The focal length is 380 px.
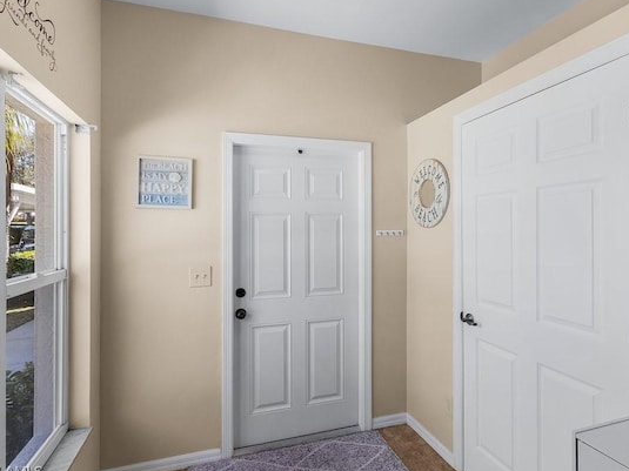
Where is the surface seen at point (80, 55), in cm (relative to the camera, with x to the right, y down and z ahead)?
(-109, -85, 185)

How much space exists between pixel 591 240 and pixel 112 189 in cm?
238

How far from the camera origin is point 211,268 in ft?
7.73

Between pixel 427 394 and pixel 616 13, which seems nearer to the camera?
pixel 616 13

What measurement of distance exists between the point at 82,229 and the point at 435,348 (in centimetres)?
213

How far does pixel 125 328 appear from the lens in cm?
224

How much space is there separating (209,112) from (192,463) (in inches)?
84.2

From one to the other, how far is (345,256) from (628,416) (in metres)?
1.74

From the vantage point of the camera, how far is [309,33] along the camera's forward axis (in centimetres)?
253

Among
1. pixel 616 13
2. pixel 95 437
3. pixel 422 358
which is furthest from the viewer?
pixel 422 358

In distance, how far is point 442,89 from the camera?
2830mm

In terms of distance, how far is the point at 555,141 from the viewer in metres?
1.52

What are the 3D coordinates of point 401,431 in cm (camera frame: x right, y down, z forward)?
(61, 138, 260)

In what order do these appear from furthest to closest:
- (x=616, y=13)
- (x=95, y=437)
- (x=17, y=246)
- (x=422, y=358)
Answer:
(x=422, y=358)
(x=95, y=437)
(x=17, y=246)
(x=616, y=13)

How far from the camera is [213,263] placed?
2.36 meters

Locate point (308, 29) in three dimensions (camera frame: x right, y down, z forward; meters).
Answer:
(-0.03, -1.35, 2.48)

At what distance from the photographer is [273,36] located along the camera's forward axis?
2.47m

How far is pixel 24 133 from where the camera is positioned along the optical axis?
5.12ft

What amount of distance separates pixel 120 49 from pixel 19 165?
3.50 ft

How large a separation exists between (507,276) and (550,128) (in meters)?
0.70

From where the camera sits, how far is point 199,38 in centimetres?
235

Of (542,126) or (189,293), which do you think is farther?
(189,293)
